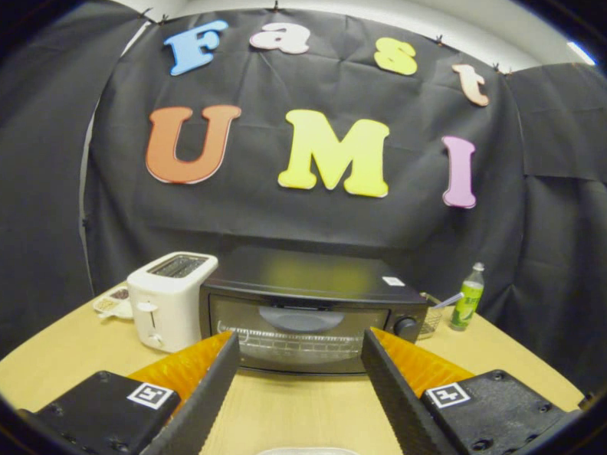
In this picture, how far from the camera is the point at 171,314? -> 32.1cm
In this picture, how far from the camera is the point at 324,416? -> 24.9cm
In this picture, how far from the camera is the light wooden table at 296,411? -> 25.7cm
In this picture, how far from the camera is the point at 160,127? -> 68.1cm
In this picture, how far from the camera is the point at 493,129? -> 76.7cm
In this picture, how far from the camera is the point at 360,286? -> 34.6cm
